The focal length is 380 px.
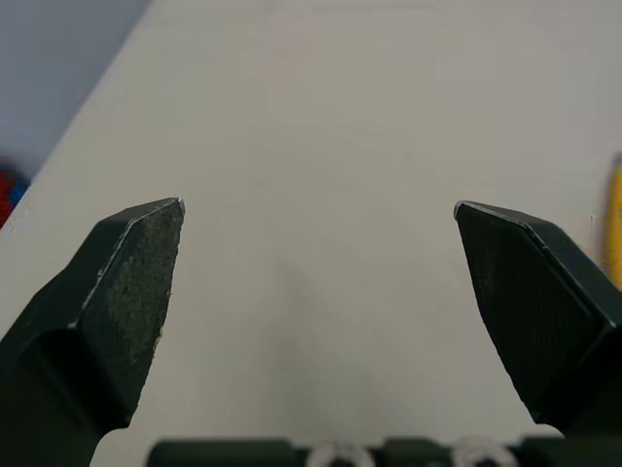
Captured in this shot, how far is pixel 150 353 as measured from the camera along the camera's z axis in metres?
0.08

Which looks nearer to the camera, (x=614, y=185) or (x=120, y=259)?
(x=120, y=259)

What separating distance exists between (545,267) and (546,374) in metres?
0.02

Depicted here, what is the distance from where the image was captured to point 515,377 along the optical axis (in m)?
0.07

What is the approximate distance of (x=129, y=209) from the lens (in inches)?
3.35

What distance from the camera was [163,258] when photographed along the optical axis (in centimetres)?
8.5

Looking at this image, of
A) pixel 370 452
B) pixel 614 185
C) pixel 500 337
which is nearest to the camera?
pixel 370 452

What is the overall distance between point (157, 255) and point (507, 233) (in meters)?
0.07

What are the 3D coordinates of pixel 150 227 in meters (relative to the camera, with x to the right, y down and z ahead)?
(-0.033, -0.001, 0.078)

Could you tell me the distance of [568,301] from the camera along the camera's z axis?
0.196 feet

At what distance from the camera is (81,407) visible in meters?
0.06

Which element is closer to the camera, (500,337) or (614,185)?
(500,337)

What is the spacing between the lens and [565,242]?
6.7cm

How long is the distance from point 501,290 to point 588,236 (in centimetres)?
14.6

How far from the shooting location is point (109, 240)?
6.6 centimetres

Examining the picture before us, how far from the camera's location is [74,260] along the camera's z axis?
0.207 ft

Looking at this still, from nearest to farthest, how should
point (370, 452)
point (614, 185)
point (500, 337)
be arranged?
point (370, 452), point (500, 337), point (614, 185)

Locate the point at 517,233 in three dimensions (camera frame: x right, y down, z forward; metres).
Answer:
(0.039, 0.000, 0.071)

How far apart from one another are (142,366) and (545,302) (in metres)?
0.07

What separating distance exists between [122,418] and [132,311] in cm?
1.8

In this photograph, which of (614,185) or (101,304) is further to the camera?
(614,185)

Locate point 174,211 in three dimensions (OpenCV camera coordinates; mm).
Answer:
(-33, -5, 93)
